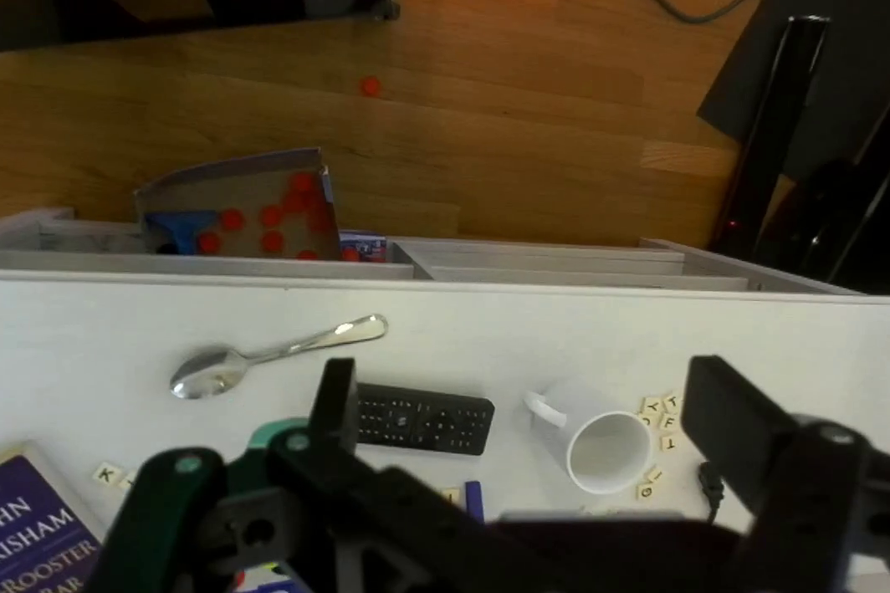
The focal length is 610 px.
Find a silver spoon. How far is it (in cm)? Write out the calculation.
Position in the image: (279, 351)
Edge pixels: (170, 386), (378, 313)
Size in the image = sqrt((378 - 170)**2 + (386 - 313)**2) = 220 px
Real size ~ 18.8 cm
Distance = focal length * real size / size in the image = 610 * 18.8 / 220 = 52.1 cm
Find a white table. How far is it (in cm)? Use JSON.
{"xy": [539, 334], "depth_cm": 59.8}
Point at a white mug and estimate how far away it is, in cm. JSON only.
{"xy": [610, 452], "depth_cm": 58.7}
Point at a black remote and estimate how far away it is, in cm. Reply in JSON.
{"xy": [426, 418], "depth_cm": 57.4}
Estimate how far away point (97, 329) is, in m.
0.52
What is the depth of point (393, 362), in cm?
57.7
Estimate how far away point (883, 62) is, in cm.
127.1
